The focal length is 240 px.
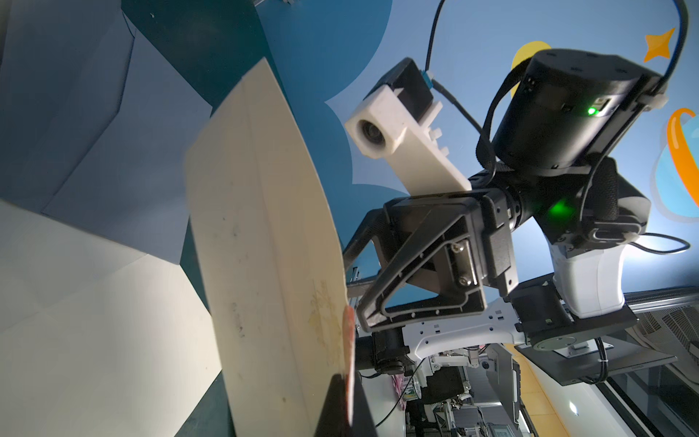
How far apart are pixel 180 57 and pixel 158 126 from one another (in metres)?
0.113

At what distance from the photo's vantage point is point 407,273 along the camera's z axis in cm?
16.6

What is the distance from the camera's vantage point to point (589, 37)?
20.27 inches

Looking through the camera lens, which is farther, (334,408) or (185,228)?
(185,228)

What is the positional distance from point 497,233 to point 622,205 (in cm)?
13.3

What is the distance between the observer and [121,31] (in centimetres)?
23.4

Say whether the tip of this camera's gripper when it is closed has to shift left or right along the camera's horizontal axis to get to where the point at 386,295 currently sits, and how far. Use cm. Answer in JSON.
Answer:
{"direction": "right", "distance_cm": 2.8}

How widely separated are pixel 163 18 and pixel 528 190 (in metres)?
0.425

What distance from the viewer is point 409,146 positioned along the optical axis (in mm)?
152

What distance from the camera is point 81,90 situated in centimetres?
19.2

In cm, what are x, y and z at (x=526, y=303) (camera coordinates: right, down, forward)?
(30.5, 10.5, 40.8)

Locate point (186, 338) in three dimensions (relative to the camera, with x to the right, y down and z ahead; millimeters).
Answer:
(-145, 87, 223)

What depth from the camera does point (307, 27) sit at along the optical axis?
0.572 meters

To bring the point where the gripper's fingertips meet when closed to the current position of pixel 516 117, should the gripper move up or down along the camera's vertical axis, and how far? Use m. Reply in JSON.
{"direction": "up", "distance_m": 0.129}

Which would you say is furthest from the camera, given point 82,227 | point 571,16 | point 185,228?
point 571,16

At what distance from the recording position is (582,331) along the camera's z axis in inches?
13.86

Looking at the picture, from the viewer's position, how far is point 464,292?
15.4 cm

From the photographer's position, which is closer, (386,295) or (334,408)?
(334,408)

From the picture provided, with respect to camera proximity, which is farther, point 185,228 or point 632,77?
point 185,228

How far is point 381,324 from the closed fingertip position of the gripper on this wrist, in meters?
0.084

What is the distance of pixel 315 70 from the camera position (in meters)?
0.601

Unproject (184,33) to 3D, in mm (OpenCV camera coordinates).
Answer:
(-207, -246, 315)

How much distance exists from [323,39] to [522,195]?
593 mm

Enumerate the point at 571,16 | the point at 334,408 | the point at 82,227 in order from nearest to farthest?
the point at 334,408 → the point at 82,227 → the point at 571,16

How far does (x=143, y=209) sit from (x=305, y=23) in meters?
0.575

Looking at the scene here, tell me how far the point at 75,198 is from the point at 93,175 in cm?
2.3

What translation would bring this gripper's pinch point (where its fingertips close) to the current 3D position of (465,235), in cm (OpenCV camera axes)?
(7.6, -5.1, 5.8)
